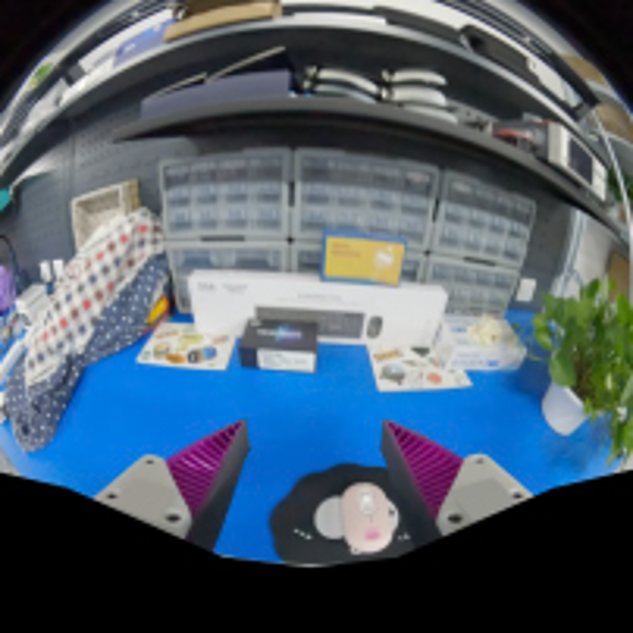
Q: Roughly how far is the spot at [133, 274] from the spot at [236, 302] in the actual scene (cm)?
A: approximately 26.6cm
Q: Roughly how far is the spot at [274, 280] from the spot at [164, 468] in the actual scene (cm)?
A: approximately 45.5cm
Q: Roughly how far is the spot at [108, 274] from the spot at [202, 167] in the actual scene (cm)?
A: approximately 30.6cm
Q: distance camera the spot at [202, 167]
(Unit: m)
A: approximately 0.457m
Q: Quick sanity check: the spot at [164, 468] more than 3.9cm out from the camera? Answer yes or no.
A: yes
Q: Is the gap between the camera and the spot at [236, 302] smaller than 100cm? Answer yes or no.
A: yes
